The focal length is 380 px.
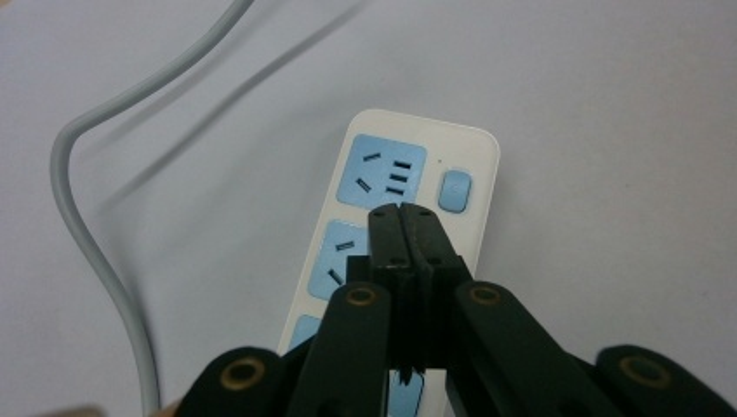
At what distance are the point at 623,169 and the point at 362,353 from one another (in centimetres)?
19.2

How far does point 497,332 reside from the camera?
6.1cm

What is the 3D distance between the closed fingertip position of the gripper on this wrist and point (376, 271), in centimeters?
3.6

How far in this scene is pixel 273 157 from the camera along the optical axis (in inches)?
8.56

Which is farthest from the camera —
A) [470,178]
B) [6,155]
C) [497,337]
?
[6,155]

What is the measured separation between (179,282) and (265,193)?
66mm

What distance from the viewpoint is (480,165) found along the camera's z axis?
173mm

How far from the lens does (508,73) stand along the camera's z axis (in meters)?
0.214

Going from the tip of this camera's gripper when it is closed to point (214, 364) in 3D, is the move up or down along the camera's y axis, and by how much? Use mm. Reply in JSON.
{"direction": "down", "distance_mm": 17}

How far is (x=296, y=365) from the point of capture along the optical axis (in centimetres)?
6.3

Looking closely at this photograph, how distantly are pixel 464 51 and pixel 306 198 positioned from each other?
12.7 centimetres

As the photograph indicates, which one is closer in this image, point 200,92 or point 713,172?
point 713,172

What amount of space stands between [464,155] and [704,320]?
130 mm

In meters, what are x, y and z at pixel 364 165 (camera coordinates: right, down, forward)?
(-0.002, -0.020, 0.177)

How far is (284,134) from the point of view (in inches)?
8.70

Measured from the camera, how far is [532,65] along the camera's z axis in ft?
0.702

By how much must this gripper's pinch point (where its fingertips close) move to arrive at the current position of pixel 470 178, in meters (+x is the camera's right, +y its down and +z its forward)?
(0.036, -0.021, 0.058)

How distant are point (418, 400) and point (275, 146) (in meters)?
0.151

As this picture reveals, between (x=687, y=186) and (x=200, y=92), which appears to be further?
(x=200, y=92)

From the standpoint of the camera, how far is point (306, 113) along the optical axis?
0.731 ft

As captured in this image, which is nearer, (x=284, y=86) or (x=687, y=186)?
(x=687, y=186)

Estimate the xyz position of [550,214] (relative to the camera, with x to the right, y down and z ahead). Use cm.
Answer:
(9.1, 0.3, 19.0)

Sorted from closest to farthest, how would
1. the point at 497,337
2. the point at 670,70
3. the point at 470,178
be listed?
the point at 497,337 → the point at 470,178 → the point at 670,70

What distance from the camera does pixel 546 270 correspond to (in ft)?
0.599

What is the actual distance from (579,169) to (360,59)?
13.8 centimetres

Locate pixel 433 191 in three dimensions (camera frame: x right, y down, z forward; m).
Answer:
(0.029, -0.008, 0.171)

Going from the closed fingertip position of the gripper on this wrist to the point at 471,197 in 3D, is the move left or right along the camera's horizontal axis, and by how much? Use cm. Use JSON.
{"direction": "right", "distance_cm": 3.7}
